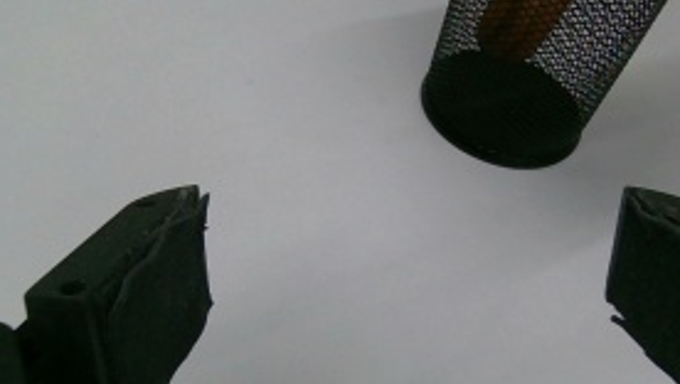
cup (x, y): <555, 57>
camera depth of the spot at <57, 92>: 9.5 inches
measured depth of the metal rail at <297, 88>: Not in this picture
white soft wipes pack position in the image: Not in frame
